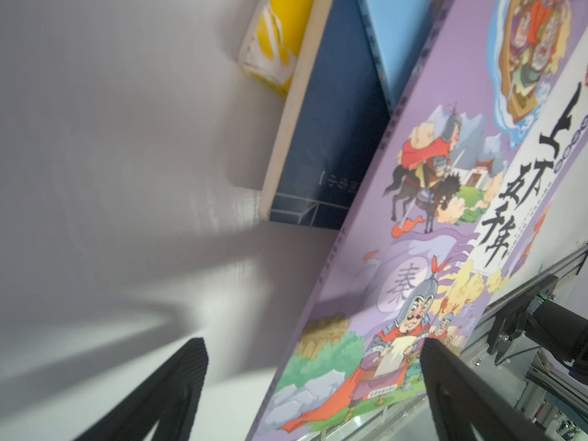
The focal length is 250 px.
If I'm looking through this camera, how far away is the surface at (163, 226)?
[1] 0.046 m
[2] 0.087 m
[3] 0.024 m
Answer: 2
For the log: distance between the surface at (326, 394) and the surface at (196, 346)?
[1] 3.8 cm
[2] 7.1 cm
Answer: 2
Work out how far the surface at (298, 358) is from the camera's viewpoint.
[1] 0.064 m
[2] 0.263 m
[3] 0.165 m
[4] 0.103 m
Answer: 4
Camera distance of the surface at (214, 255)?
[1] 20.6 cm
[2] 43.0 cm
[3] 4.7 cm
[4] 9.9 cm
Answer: 4
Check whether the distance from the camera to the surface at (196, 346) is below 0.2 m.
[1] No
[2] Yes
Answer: 2
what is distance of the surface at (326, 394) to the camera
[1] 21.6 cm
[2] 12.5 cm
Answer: 2
